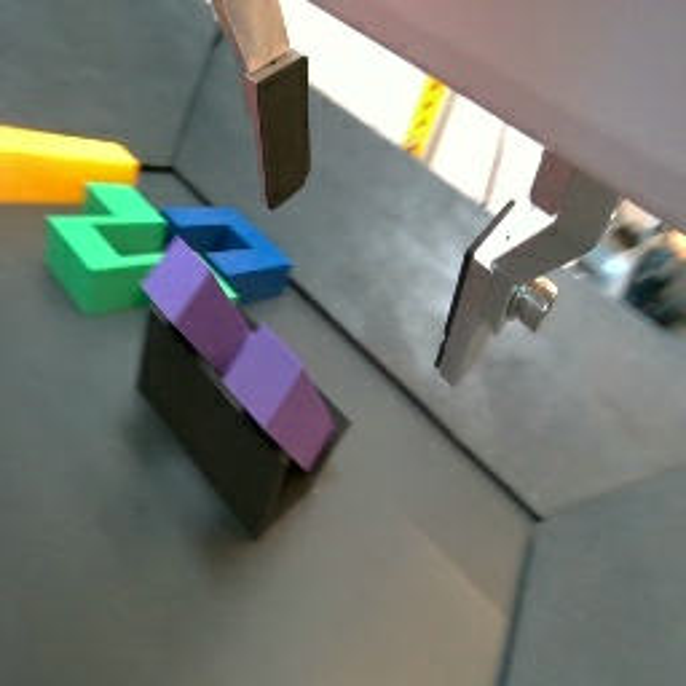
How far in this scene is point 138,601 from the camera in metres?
0.20

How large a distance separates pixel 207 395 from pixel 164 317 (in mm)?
50

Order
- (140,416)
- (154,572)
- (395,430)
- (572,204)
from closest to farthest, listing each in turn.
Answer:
1. (572,204)
2. (154,572)
3. (140,416)
4. (395,430)

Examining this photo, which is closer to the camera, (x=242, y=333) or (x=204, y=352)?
(x=204, y=352)

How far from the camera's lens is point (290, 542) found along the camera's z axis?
0.836 ft

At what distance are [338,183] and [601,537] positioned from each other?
1.291 feet

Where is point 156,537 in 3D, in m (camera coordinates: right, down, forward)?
(-0.094, 0.076, 0.220)

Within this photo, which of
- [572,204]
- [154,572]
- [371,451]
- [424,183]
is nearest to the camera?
[572,204]

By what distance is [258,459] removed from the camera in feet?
0.77

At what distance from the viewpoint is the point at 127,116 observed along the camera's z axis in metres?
0.52

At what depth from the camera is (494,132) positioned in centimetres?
56.5

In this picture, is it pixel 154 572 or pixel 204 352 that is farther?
pixel 204 352

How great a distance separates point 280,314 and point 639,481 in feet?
1.19

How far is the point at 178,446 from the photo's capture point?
267 mm

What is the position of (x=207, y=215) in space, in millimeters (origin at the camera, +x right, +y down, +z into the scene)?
(-136, -104, 447)

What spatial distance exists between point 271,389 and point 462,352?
4.31 inches

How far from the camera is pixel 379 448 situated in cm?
35.8

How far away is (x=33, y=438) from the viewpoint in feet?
0.74

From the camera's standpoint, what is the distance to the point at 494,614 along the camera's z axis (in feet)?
0.94

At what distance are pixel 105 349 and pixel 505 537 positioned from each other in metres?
0.33

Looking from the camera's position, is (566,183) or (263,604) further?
(263,604)

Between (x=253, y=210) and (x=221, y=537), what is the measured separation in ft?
1.20

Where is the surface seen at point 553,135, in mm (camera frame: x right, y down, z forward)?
(34, -24, 64)
